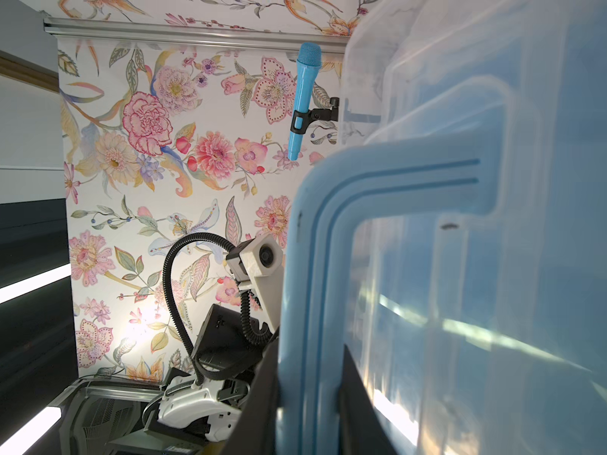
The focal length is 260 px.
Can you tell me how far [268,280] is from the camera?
257mm

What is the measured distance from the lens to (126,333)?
2.818ft

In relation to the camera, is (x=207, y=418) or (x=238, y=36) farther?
(x=238, y=36)

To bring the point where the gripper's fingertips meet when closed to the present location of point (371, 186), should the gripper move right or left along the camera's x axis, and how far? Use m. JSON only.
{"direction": "right", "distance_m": 0.020}

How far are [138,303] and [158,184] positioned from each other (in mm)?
370

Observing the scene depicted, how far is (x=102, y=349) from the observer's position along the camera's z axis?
34.33 inches

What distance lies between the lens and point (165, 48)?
27.51 inches

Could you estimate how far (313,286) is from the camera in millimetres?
74

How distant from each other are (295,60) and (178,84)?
1.121 ft

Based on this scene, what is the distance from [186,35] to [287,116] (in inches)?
13.15

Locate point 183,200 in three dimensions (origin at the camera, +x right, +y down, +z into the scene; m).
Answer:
(-0.366, -0.079, 0.776)

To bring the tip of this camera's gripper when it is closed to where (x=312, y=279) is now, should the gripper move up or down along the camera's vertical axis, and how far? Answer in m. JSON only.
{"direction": "up", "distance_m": 0.032}

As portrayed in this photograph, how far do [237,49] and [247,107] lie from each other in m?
0.147

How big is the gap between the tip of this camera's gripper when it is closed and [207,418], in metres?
0.380

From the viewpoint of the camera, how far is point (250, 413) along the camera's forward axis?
6.5 cm

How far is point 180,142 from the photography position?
745 millimetres

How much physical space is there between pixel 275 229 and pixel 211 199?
0.209 meters

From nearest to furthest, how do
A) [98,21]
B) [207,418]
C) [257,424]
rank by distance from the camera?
1. [257,424]
2. [207,418]
3. [98,21]

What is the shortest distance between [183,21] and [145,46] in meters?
0.152

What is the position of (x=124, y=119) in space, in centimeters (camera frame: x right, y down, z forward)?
(-52.6, -29.8, 73.7)

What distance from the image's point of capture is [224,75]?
2.319ft

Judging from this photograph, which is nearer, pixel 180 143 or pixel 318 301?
pixel 318 301

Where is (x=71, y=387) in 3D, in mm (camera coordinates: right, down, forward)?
(-762, 491, 866)

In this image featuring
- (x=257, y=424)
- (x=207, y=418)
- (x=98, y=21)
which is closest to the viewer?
(x=257, y=424)

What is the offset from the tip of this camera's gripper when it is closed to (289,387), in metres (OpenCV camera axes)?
(-0.003, -0.003, -0.021)

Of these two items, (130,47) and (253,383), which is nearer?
(253,383)

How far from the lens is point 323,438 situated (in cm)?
7.7
